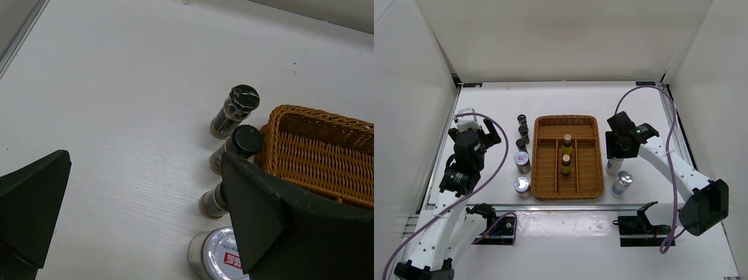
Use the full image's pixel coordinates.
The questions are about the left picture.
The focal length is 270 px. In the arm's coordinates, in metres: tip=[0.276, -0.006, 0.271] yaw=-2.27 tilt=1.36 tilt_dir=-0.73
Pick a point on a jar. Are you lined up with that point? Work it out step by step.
Jar: at (222, 259)
Going straight down, the gripper lands at: (125, 222)
Offset right in the image ≈ 0.098 m
Offset up in the image ≈ -0.048 m
Image right, in the arm's axes = (cos(yaw), sin(yaw)) = (cos(-2.27), sin(-2.27)) = (-0.644, -0.765)
Image up, in the arm's axes = (-sin(yaw), cos(yaw)) = (0.765, -0.644)
Move = offset right × image right + offset up × image up = 0.098 × (-0.644, -0.765) + (-0.048) × (0.765, -0.644) = (-0.100, -0.044) m
New position = tip + move = (0.276, -0.006) + (-0.100, -0.044) = (0.176, -0.050) m
Length of the move = √((-0.100)² + (-0.044)²) = 0.109 m
Lined up (within 0.02 m)? 0.109 ≥ 0.02, so no
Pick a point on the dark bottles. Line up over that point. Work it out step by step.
Dark bottles: at (236, 107)
Going straight down, the gripper lands at: (125, 222)
Offset right in the image ≈ 0.137 m
Offset up in the image ≈ 0.137 m
Image right, in the arm's axes = (cos(yaw), sin(yaw)) = (cos(-2.27), sin(-2.27)) = (-0.644, -0.765)
Image up, in the arm's axes = (-sin(yaw), cos(yaw)) = (0.765, -0.644)
Move = offset right × image right + offset up × image up = 0.137 × (-0.644, -0.765) + 0.137 × (0.765, -0.644) = (0.017, -0.193) m
New position = tip + move = (0.276, -0.006) + (0.017, -0.193) = (0.293, -0.199) m
Length of the move = √(0.017² + (-0.193)²) = 0.194 m
Lined up before the move (within 0.02 m)? 0.194 ≥ 0.02, so no
